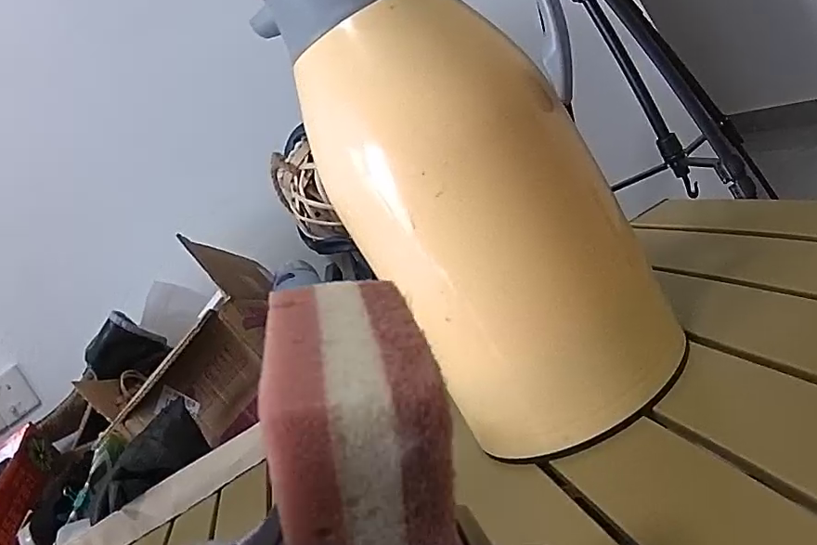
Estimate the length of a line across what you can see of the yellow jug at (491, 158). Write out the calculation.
Actual size ≈ 13.5 cm
Edges: (341, 221), (574, 124)
Apparent size = √((574 − 341)² + (221 − 124)²) = 252 px
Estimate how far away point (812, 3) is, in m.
1.713
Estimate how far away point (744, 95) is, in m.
2.256
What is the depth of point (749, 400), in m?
0.294
